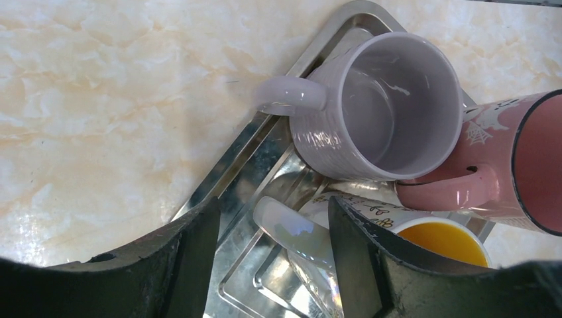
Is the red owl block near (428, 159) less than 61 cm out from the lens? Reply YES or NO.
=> I can't find the red owl block in this picture.
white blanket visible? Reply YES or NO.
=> NO
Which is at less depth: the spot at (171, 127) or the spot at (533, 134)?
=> The spot at (533, 134), I think.
